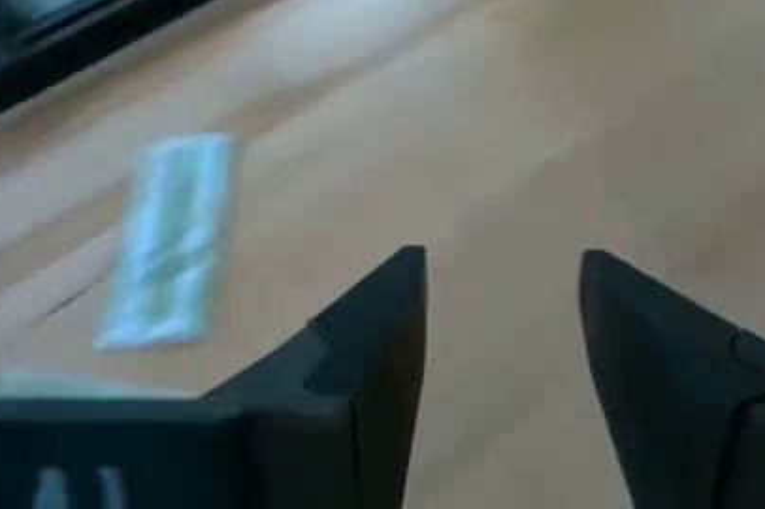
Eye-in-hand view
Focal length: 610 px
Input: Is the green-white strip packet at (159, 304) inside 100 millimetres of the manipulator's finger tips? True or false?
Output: false
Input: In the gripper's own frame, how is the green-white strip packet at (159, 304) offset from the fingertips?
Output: left 125 millimetres, down 70 millimetres and forward 105 millimetres
